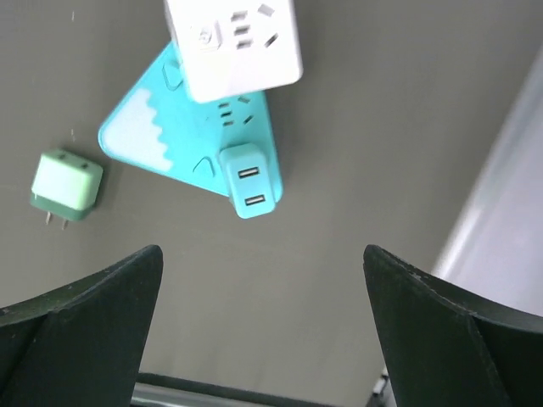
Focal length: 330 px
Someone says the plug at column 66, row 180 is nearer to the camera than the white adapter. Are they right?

no

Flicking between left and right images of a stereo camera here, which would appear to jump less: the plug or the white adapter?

the plug

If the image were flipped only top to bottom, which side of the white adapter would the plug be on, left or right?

left

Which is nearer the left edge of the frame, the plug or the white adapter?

the plug

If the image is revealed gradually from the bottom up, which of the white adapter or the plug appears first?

the plug

